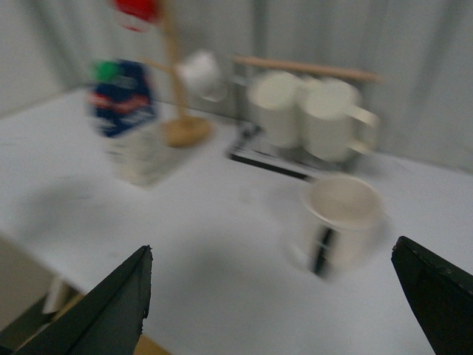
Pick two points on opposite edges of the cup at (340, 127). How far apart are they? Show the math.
Actual span ≈ 13.0 cm
Endpoints: (336, 79), (343, 161)
Span in pixels = √((343 - 336)² + (161 - 79)²) = 82 px
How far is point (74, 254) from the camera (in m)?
0.421
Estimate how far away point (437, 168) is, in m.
0.534
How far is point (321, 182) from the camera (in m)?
0.393
